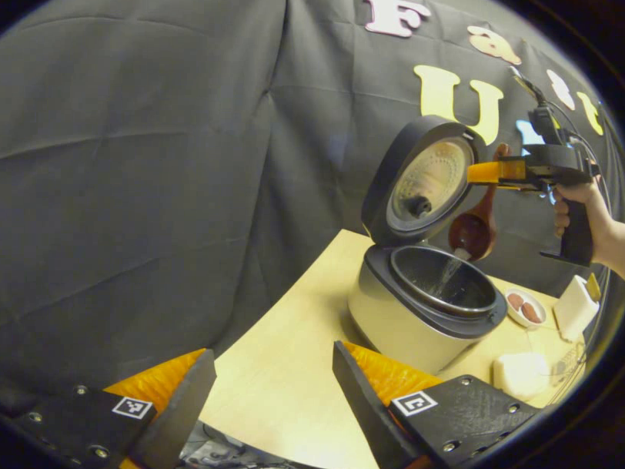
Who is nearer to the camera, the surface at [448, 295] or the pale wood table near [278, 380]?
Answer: pale wood table near [278, 380]
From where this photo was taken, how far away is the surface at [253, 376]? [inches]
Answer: 11.7
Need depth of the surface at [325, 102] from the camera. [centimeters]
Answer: 77.1
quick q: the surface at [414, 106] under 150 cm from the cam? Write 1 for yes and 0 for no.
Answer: 1
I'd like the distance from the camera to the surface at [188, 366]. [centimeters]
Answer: 10.4
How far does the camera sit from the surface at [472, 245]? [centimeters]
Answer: 34.5
